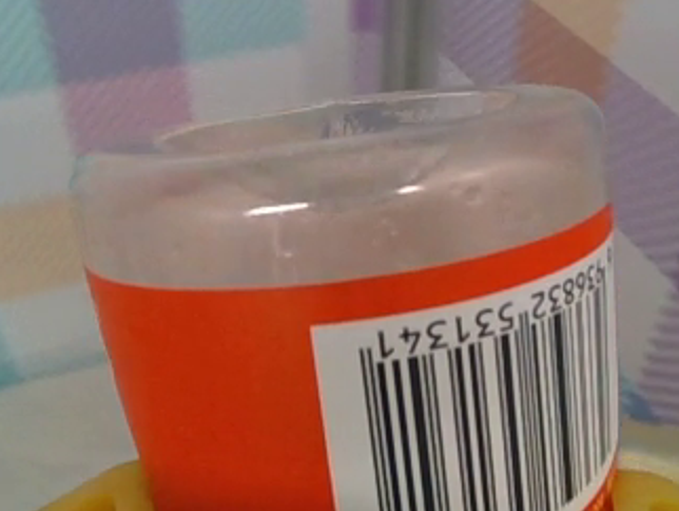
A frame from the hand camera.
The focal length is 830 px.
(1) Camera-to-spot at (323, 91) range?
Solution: 25.5 inches.
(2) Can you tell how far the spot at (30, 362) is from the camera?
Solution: 27.9 inches.
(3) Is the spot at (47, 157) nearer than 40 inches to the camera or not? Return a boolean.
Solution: True
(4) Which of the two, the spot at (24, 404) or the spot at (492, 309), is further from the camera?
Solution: The spot at (24, 404).
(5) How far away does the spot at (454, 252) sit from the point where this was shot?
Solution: 2.6 inches.
